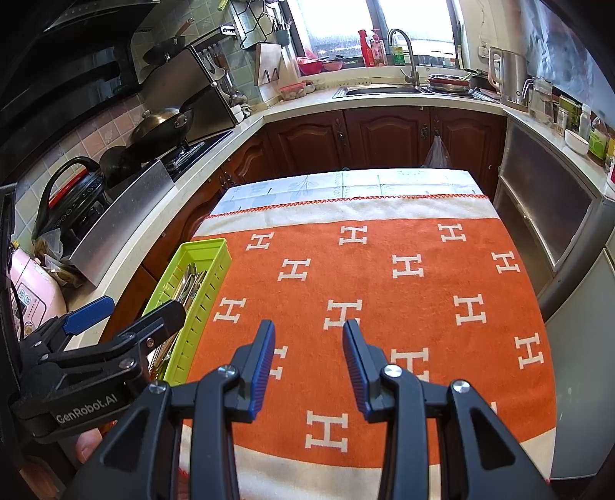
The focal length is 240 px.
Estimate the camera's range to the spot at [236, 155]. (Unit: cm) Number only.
75.3

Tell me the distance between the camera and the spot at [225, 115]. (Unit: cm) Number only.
81.4

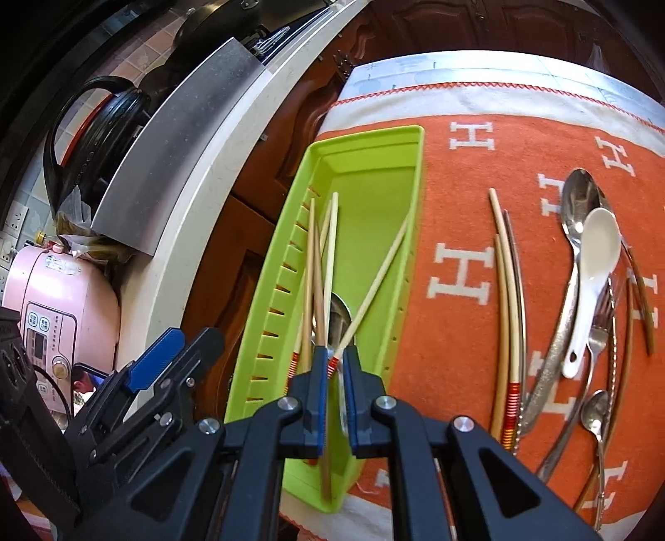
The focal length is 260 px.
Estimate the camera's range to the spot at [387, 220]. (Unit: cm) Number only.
21.4

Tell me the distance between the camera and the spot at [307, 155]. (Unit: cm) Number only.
22.9

